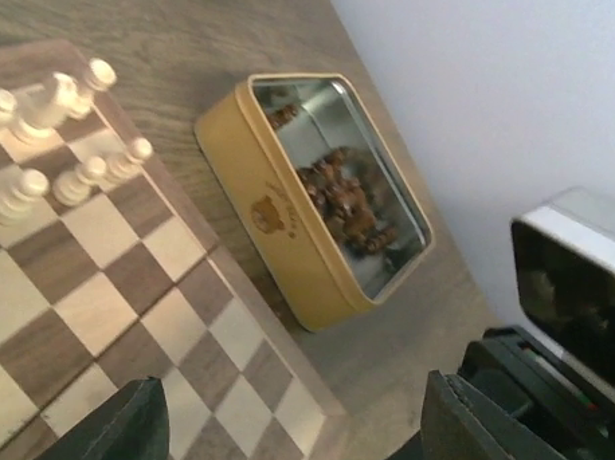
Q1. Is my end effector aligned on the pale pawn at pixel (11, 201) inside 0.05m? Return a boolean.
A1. false

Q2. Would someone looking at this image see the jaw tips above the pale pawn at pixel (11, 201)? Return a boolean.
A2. False.

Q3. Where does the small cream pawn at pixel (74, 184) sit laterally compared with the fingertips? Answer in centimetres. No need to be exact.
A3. About 10cm to the left, I think.

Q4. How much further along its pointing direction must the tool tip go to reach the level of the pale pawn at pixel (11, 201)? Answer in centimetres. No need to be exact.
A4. About 12cm.

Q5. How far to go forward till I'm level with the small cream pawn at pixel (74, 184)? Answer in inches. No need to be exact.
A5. Looks like 6in.

